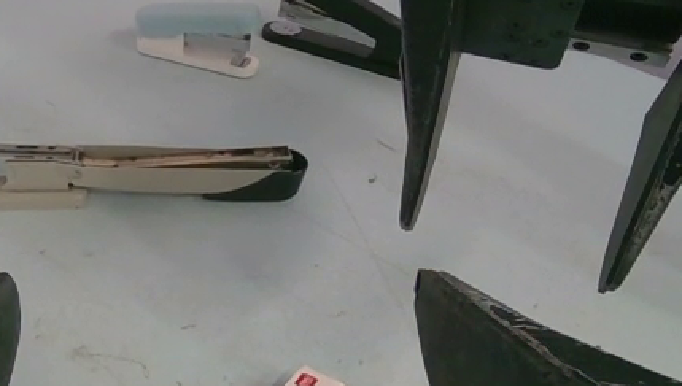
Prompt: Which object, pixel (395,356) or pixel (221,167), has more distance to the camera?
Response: Pixel (221,167).

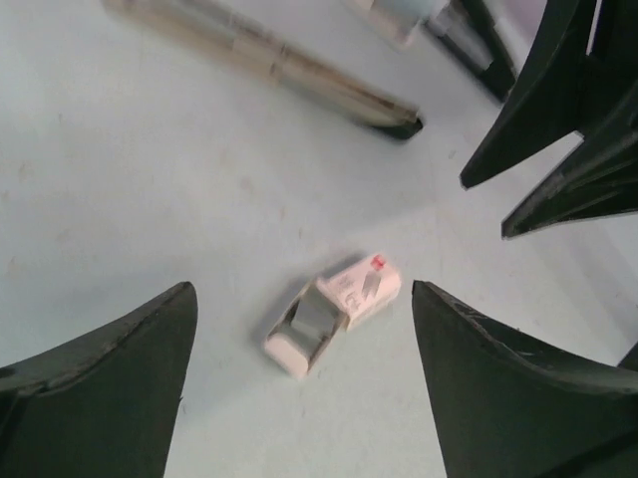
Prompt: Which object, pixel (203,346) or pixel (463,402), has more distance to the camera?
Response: Pixel (203,346).

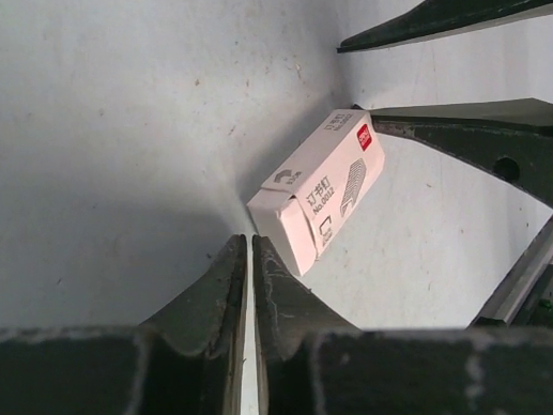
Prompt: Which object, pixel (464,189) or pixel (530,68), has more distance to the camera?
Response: Pixel (530,68).

